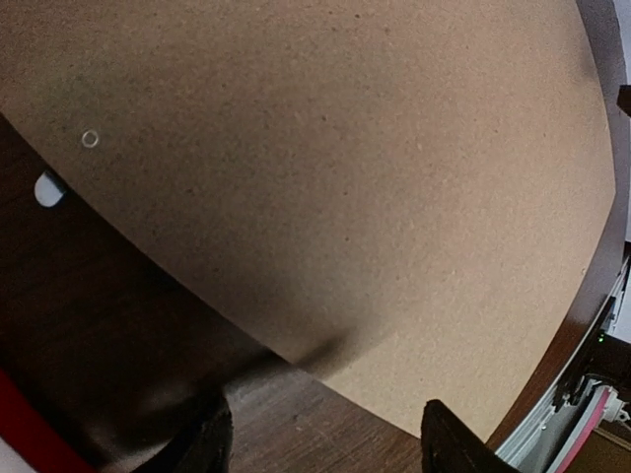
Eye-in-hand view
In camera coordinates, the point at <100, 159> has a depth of 6.2 cm.
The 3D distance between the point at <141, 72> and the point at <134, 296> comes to 5.4 cm.
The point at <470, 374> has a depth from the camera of 16.5 cm.
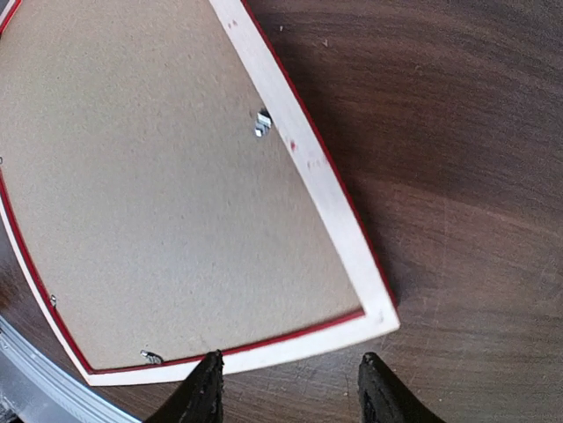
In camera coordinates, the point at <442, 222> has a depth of 15.3 cm.
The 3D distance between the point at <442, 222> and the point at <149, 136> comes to 19.1 cm.
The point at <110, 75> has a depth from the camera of 17.9 cm.
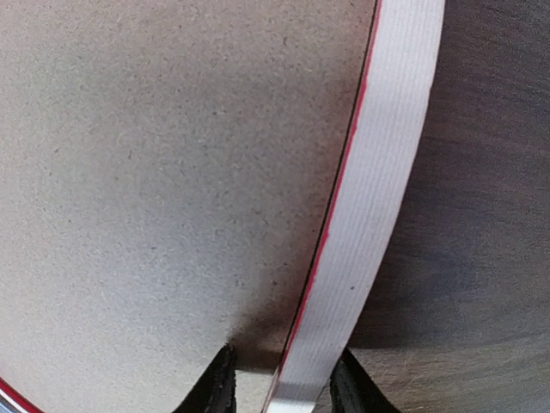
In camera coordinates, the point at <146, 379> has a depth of 11.6 cm.
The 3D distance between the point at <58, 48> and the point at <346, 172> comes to 11.9 cm.
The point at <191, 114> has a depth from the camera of 8.3 cm.
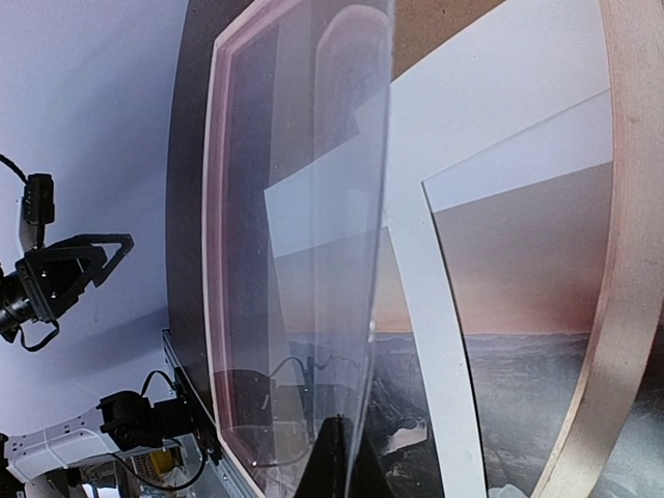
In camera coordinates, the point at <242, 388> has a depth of 31.2 cm.
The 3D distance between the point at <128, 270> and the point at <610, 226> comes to 66.8 cm.
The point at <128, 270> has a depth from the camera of 56.3 cm.
